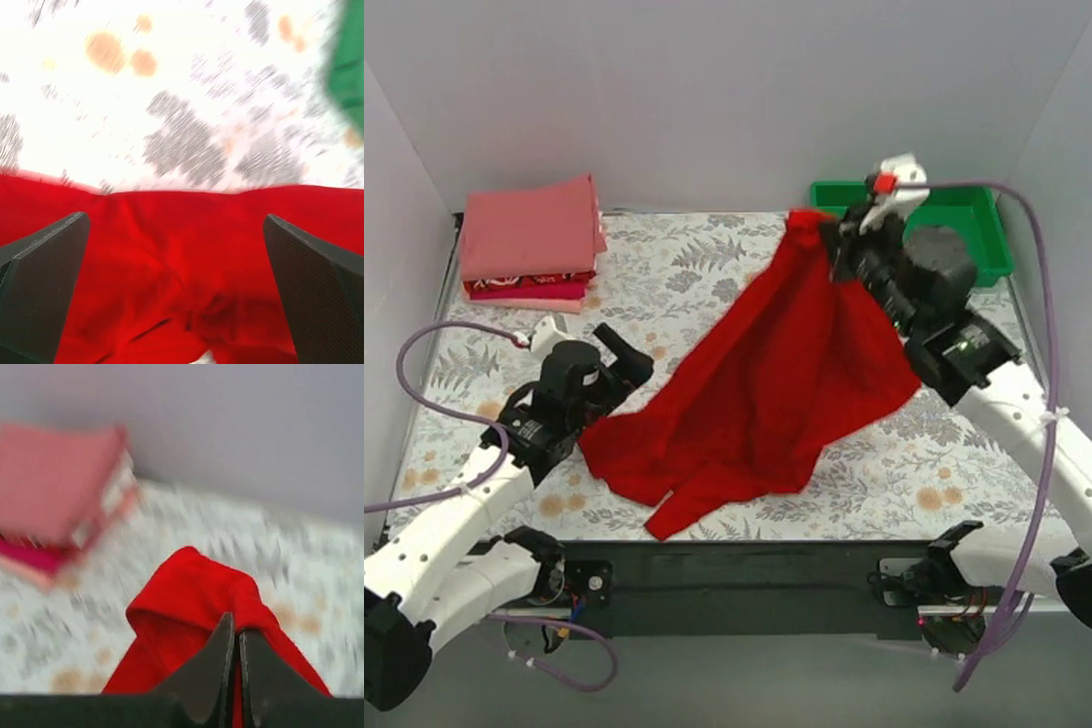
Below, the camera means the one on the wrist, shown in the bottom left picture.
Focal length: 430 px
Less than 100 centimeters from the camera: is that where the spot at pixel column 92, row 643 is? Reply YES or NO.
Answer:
YES
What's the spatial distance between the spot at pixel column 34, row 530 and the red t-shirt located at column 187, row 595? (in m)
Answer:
Roughly 0.51 meters in a straight line.
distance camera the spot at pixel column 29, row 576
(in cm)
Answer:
67 centimeters from the camera.
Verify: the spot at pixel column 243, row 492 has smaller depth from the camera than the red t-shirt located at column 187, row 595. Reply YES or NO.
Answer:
NO
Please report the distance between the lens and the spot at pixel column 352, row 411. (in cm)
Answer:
It's roughly 53 centimeters from the lens.
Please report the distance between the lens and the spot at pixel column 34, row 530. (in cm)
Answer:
I'd estimate 62 centimeters.
